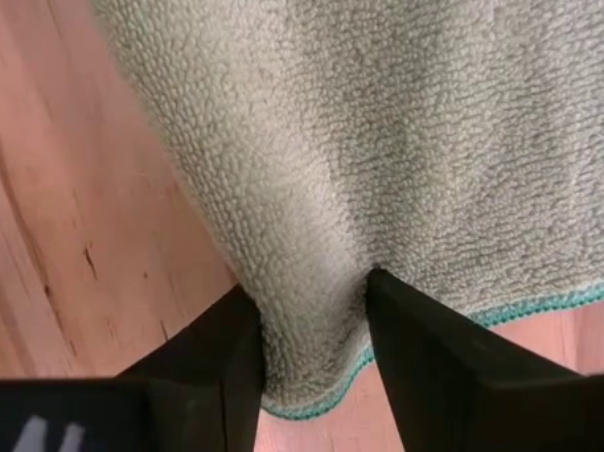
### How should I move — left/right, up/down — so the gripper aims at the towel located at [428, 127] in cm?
It needs 2.3 centimetres right and 4.1 centimetres up.

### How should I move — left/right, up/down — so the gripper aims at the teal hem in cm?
It needs 5.9 centimetres right and 0.1 centimetres down.

